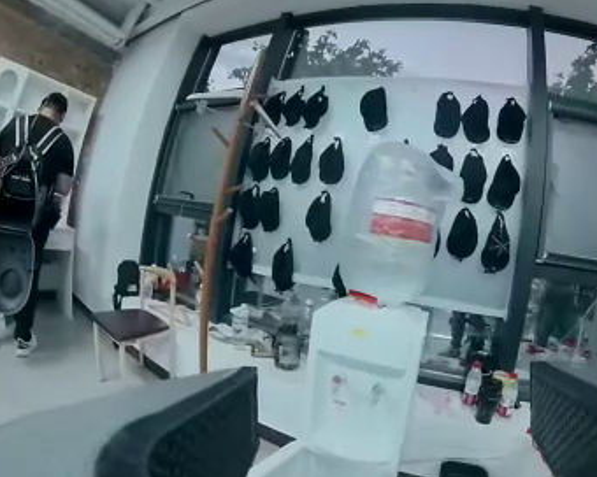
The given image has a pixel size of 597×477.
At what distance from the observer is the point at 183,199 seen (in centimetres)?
198.3

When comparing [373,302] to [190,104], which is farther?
[190,104]

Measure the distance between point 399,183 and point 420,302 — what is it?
776mm

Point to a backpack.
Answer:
(18,193)

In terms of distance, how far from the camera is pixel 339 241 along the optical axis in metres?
1.406

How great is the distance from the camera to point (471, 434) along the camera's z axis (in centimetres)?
71.9

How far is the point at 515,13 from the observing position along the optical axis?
914mm

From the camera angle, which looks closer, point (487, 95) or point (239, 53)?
point (487, 95)

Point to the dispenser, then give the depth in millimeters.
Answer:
[359,402], 652 millimeters

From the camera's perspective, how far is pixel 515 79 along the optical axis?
94.6 centimetres

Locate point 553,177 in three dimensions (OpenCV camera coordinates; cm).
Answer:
(113.2, -30.3, 81.6)

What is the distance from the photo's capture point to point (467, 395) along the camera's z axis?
84.5cm

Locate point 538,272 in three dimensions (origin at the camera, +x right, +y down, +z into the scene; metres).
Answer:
(1.022, 0.154, 0.827)

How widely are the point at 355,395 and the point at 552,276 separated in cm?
99.6

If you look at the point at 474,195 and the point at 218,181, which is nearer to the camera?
the point at 474,195

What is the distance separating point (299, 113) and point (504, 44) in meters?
1.278

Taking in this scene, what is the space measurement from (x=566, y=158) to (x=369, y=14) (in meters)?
1.502

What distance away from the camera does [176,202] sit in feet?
6.646

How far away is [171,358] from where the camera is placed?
60.65 inches
